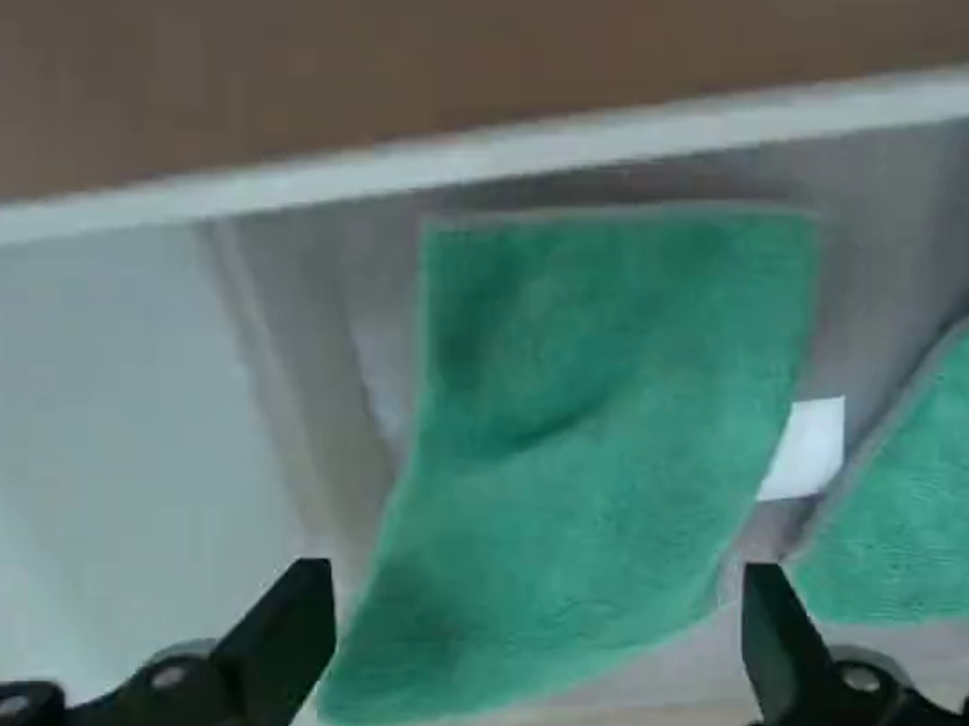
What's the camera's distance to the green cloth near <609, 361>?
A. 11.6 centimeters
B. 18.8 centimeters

B

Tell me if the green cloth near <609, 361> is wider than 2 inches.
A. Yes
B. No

A

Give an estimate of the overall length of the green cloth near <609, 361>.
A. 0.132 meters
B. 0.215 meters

A

